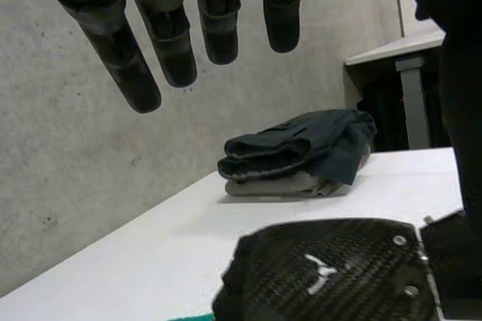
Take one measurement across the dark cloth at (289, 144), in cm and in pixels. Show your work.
Physical size: about 23.9 cm
Edge pixels: (227, 142), (366, 147)
Size in the image = sqrt((366 - 227)^2 + (147 - 142)^2) = 139 px
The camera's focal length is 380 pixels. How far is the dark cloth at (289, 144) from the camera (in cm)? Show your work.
Distance from the camera = focal length * physical size / size in the image = 380 * 23.9 / 139 = 65.3 cm
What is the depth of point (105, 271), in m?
0.577
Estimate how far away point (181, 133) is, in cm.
91.6
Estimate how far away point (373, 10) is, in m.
2.075
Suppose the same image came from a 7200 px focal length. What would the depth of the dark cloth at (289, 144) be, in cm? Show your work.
Distance from the camera = focal length * physical size / size in the image = 7200 * 23.9 / 139 = 1238.0 cm
